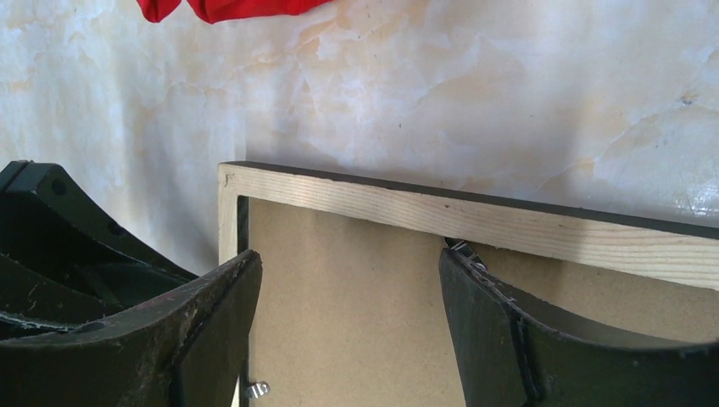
Question: How far off is the backing sheet at (348, 322) from whoever took this picture, in centimeters? Number only.
Answer: 18.1

Question: Distance from camera to pixel (660, 234): does it exceed 16 centimeters?
Answer: No

Question: Tell me how far it is between the backing sheet at (348, 322) and pixel (660, 234). Give it in centimeters. Number only.
Answer: 12.9

